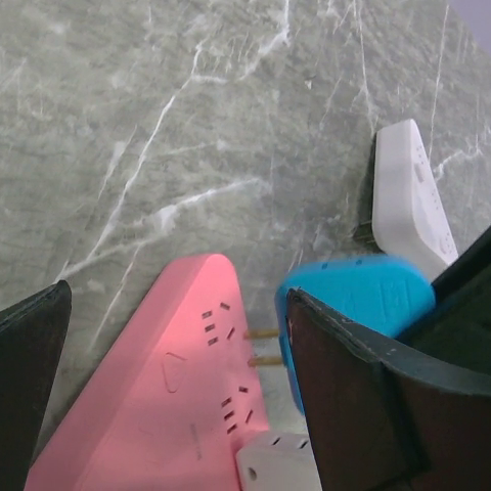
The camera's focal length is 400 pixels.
1. Suppose the image were accidentally flipped horizontally. Would the pink triangular socket block @ (170, 404) then show up to the left or right of the white adapter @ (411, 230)?
(A) right
(B) left
A
2. Which way must the camera pan, left or right, for the pink triangular socket block @ (170, 404) to leave the frame without ever passing the middle?
(A) left
(B) right
B
3. If the arm swaps the places of the white adapter and the white plug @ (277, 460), which way does the white adapter travel in the image, left or right?
(A) right
(B) left
B
4. Would the white plug need a longer hook than the white adapter to pull it in to the camera?
(A) yes
(B) no
B
